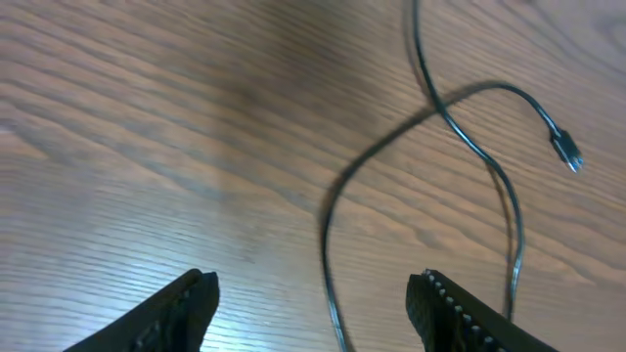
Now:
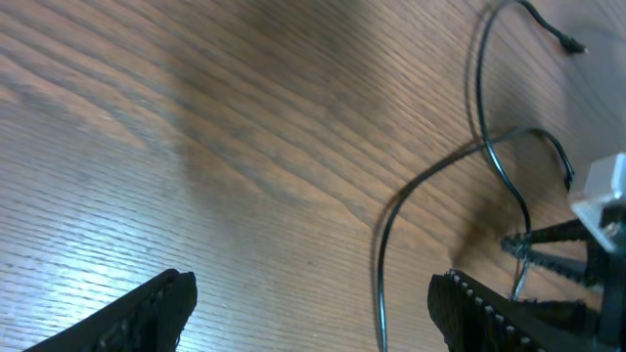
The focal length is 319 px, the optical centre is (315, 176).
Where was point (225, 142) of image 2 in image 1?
[132, 143]
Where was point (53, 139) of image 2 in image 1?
out of view
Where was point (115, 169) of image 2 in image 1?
[16, 184]
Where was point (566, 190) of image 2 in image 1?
[554, 150]
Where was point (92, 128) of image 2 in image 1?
out of view
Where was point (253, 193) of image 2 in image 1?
[172, 192]
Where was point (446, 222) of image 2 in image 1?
[406, 200]
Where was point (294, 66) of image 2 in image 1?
[199, 55]
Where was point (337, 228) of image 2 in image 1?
[275, 220]
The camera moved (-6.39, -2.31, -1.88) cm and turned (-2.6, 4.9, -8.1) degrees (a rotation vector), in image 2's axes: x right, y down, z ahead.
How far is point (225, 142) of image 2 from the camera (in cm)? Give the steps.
Match in image 1: (132, 143)
Lens distortion: small
With the camera's turn undone = (132, 143) rotated by (2.6, -4.9, 8.1) degrees = (100, 97)
Disparity in x = 100 - 225 = -125 px
Pixels from centre = 100 - 315 = -215 px
Depth = (focal length · move right - pixels from centre · move ahead) / disparity = (319 · (-6.39) - (-215) · (-1.88)) / (-125) = (-2038.41 - 404.2) / (-125) = -2442.61 / (-125) = 19.5 cm
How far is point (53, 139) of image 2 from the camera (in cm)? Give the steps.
Match in image 1: out of view, so can't triangulate
Depth ≈ 16.2 cm
